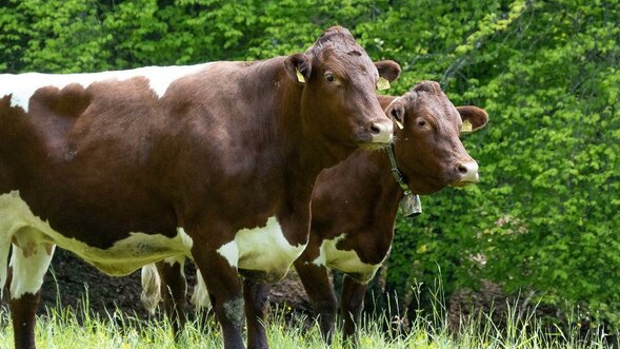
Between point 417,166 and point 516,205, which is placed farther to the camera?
point 516,205

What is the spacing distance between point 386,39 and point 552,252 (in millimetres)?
3717

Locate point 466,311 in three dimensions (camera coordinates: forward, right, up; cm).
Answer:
(3915, 245, -214)

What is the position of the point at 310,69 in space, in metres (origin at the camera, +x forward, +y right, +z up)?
(14.48, 0.00, 0.61)

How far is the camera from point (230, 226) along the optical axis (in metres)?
14.6

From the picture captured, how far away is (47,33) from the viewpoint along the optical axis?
36.0m

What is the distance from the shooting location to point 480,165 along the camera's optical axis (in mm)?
31107

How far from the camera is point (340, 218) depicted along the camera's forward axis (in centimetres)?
1980

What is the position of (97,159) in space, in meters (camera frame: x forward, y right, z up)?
(15.35, -1.30, 0.09)

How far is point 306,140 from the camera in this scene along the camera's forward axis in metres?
14.9

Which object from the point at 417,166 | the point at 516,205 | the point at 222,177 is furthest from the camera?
the point at 516,205

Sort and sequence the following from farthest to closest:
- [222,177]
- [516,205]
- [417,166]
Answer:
[516,205] > [417,166] > [222,177]

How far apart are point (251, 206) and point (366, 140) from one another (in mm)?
825

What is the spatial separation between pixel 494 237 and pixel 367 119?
17349mm

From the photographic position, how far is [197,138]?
1476 centimetres

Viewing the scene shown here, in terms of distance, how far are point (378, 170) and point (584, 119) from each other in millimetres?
10489

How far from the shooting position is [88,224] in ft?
50.5

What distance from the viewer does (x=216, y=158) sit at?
14.6 m

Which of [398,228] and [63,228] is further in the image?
[398,228]

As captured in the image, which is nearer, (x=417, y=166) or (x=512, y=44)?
(x=417, y=166)

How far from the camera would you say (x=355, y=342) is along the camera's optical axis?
63.3ft

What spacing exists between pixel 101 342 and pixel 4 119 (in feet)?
8.98

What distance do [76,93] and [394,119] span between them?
342 centimetres
